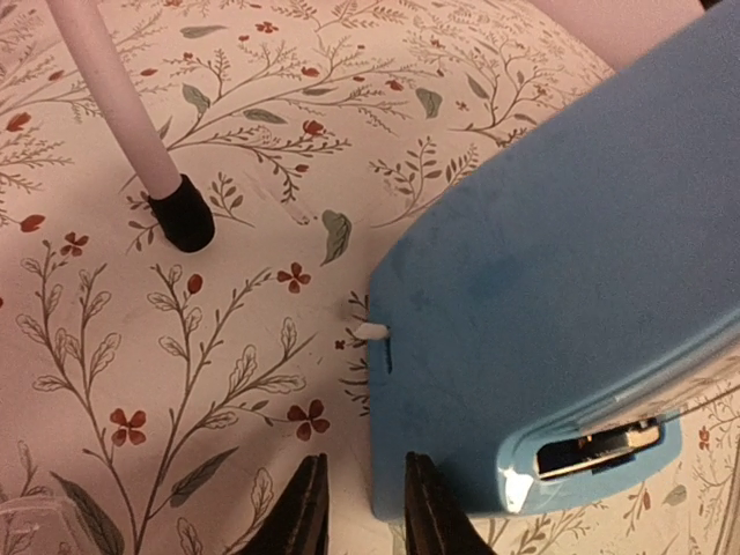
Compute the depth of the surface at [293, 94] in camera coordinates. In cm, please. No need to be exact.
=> Approx. 20 centimetres.
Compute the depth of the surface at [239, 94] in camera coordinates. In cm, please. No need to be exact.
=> Approx. 19 centimetres.
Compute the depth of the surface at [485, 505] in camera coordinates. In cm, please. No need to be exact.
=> Approx. 7 centimetres.
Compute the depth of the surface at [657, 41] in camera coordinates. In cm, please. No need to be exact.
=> Approx. 42 centimetres.
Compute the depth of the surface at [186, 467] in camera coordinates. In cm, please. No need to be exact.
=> Approx. 11 centimetres.
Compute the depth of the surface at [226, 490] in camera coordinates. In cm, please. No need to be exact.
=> Approx. 11 centimetres.
